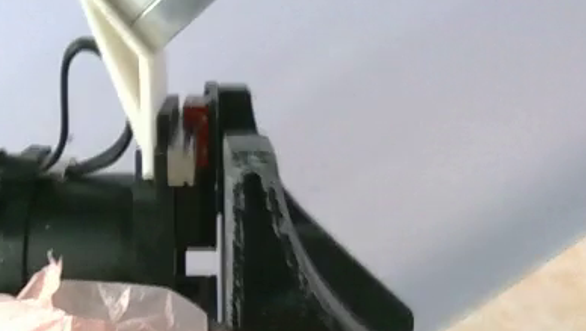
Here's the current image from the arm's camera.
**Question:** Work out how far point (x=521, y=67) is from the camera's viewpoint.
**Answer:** It's roughly 69.5 centimetres from the lens.

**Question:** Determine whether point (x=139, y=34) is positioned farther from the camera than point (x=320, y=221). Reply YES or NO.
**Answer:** NO

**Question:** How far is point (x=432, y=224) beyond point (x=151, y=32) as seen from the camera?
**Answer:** Estimated 56.0 centimetres.

